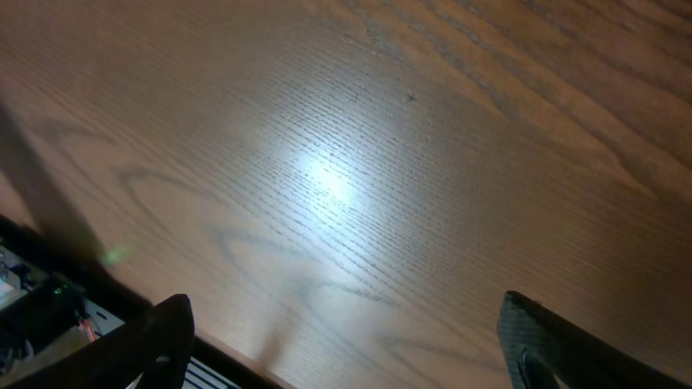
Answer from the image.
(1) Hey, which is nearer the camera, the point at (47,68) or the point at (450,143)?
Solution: point at (450,143)
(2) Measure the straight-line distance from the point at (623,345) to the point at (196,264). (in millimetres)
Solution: 382
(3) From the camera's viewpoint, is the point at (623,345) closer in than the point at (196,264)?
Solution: yes
